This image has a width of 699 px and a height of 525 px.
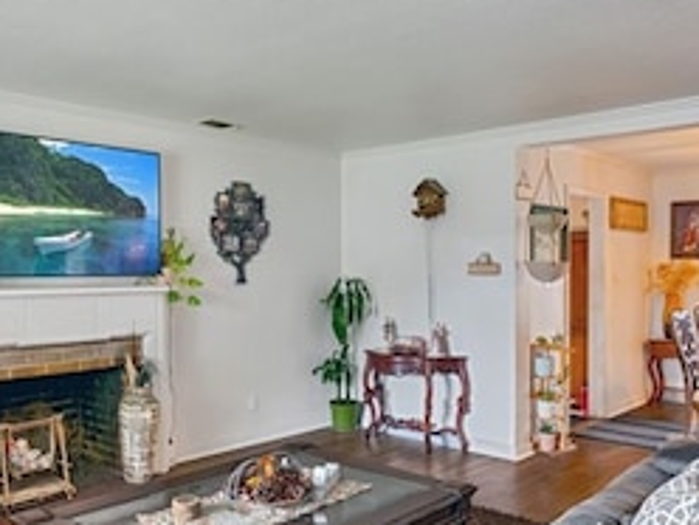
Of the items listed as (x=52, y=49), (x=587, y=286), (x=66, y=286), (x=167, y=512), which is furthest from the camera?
(x=587, y=286)

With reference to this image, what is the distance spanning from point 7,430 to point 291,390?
2194 millimetres

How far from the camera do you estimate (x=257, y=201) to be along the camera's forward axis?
5.22 metres

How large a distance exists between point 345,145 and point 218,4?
119 inches

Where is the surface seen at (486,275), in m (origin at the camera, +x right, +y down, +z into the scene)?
(0.94, 0.09, 5.15)

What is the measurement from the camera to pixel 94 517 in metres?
2.44

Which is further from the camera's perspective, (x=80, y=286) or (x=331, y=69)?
(x=80, y=286)

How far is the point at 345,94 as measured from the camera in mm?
3964

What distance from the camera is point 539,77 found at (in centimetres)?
368

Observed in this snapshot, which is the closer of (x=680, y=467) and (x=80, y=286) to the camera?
(x=680, y=467)

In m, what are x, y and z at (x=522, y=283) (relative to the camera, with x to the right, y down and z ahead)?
(1.19, 0.15, 5.10)

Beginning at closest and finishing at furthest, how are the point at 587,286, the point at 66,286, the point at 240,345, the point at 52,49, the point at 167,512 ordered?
the point at 167,512
the point at 52,49
the point at 66,286
the point at 240,345
the point at 587,286

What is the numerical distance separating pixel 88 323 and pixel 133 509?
1834 millimetres

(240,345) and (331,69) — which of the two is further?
(240,345)

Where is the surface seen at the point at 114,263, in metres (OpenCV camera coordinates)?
(-1.46, 0.01, 4.27)

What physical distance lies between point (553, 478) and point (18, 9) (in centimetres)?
391

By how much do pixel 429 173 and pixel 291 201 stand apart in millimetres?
1076

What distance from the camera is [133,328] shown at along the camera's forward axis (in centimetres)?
432

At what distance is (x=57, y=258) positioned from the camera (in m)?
4.01

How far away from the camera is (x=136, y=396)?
4206 millimetres

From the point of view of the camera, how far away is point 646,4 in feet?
8.84

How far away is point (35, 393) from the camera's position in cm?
427

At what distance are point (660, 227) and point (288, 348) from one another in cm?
406
